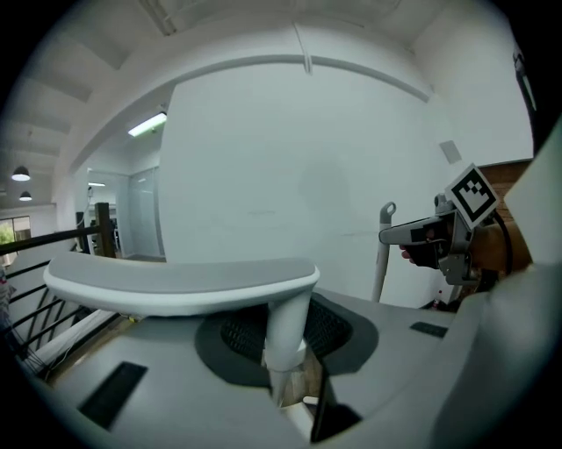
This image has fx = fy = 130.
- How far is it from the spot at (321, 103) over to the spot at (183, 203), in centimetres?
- 103.6 centimetres
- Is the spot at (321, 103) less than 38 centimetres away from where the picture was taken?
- nope
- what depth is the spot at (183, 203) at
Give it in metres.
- 0.683 metres
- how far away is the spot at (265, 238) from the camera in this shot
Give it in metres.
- 0.708 metres
